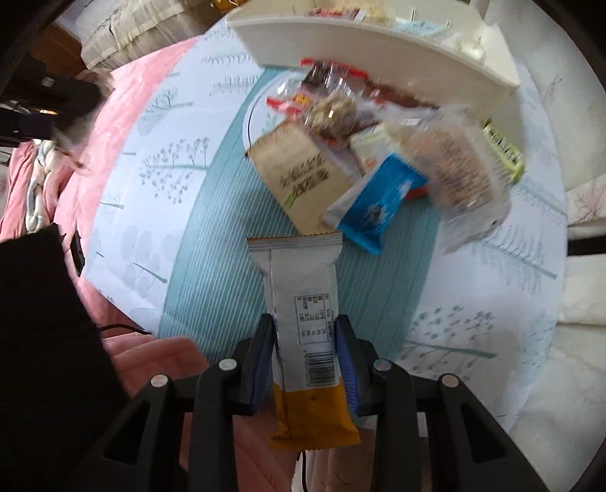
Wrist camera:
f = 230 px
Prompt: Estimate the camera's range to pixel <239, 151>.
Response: 21.3 cm

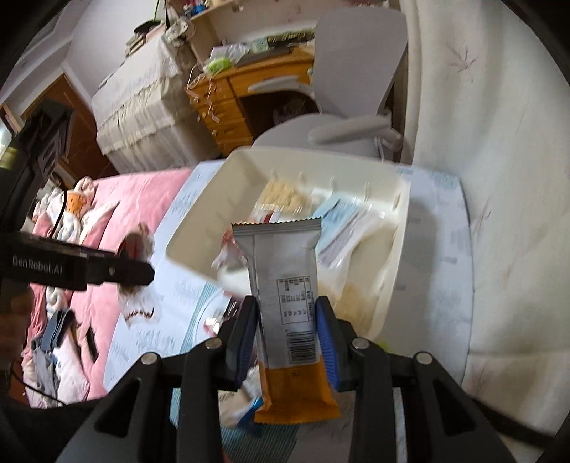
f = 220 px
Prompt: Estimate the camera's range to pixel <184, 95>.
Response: 110.3 cm

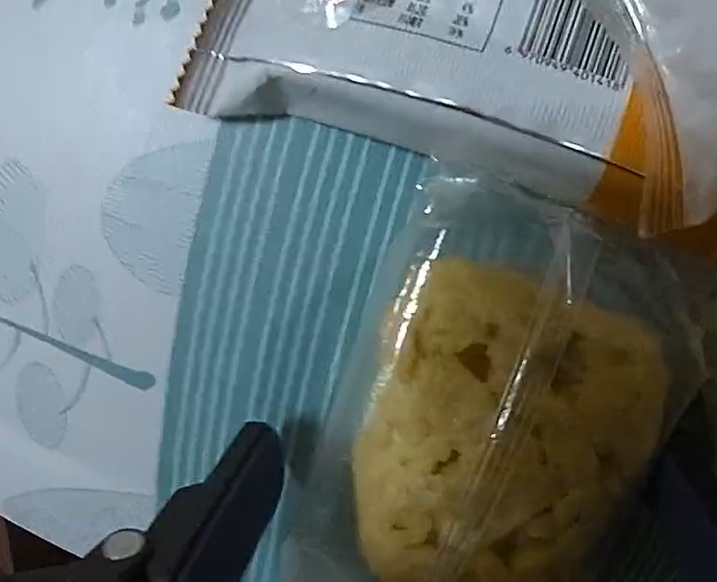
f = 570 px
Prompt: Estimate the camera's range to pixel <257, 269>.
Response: 12.6 cm

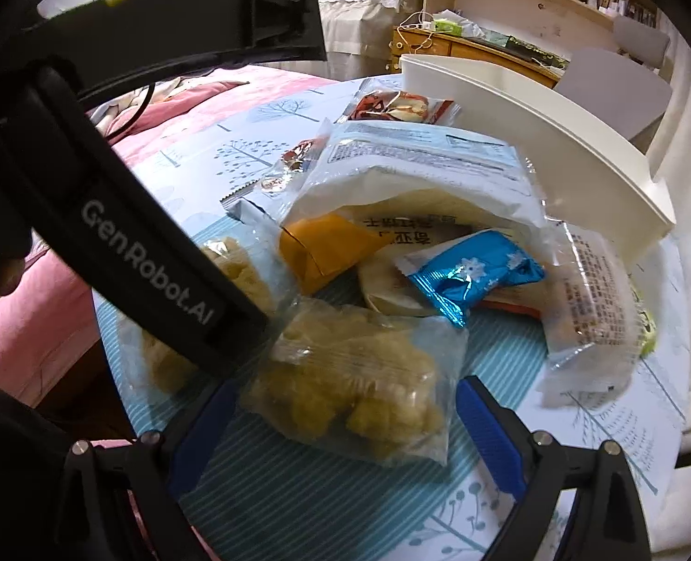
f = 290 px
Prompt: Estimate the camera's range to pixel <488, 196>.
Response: 11.1 cm

